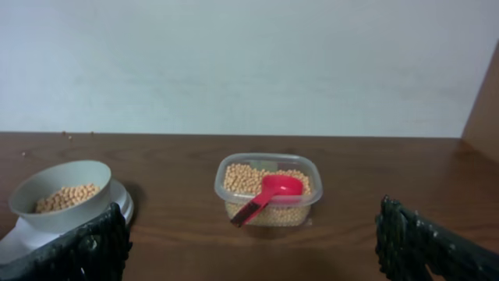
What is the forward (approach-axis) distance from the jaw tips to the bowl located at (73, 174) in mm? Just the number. 261
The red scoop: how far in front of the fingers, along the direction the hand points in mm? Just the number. 254
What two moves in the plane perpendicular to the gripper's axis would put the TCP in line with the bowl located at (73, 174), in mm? left 274, then down 142
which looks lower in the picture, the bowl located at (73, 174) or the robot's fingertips the robot's fingertips
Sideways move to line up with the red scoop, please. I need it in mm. right 48
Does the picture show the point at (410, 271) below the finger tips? yes
